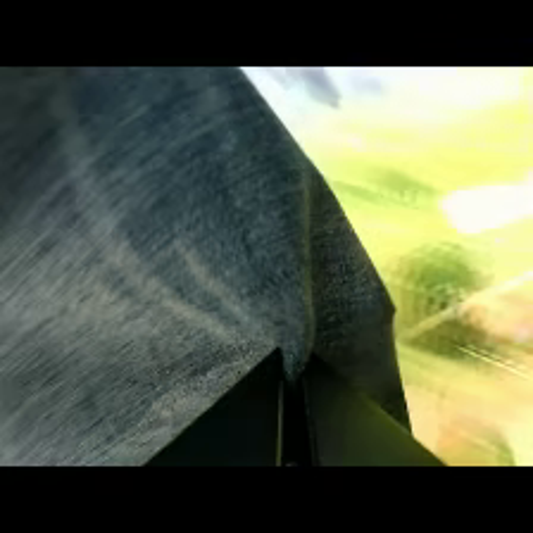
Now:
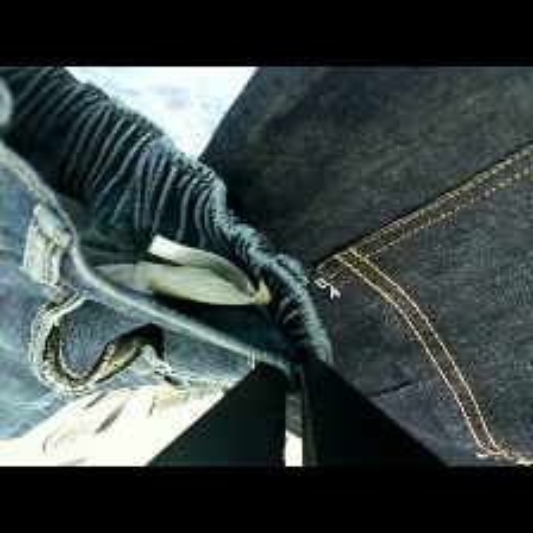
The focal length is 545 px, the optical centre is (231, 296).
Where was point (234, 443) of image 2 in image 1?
on the gripper
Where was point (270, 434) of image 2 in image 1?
on the gripper
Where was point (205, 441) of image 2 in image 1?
on the gripper
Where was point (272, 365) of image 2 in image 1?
on the gripper
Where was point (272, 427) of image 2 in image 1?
on the gripper
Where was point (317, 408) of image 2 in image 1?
on the gripper
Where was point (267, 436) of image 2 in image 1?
on the gripper
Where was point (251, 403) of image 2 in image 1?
on the gripper
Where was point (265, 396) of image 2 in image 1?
on the gripper
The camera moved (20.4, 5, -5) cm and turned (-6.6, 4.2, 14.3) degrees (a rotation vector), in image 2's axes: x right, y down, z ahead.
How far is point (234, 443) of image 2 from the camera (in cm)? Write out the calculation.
In image 1: it moves with the camera, so can't triangulate
Depth ≈ 10.6 cm
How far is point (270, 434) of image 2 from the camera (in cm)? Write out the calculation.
In image 1: it moves with the camera, so can't triangulate
Depth ≈ 11.3 cm
